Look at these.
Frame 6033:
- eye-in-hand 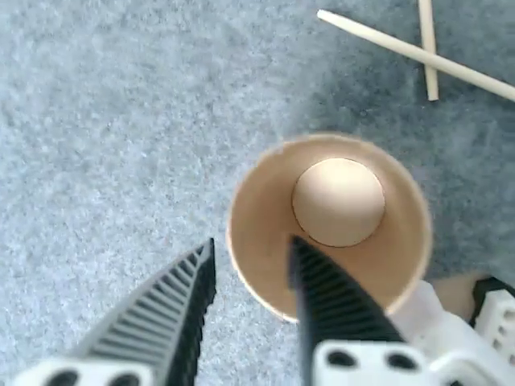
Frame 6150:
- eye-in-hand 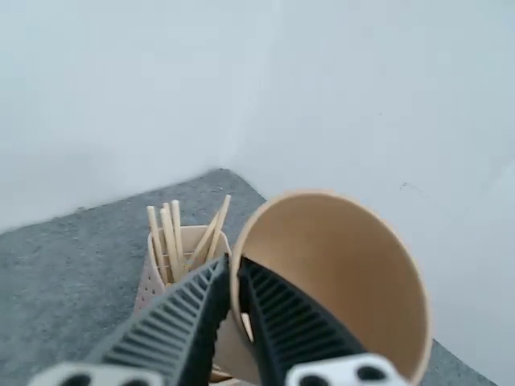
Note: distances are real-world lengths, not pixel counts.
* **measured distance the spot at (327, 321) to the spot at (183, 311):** 38 mm.
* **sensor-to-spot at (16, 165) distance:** 487 mm.
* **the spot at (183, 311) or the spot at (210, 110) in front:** The spot at (183, 311).
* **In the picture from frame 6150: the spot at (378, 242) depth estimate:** 172 mm.
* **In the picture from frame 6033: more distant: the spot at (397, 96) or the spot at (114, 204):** The spot at (114, 204).
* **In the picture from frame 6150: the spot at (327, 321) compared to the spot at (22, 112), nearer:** The spot at (327, 321).
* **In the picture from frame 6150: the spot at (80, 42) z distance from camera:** 450 mm.
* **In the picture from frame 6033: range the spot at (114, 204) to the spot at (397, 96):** 227 mm.
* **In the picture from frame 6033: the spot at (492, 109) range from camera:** 194 mm.
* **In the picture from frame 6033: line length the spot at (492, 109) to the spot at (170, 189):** 210 mm.
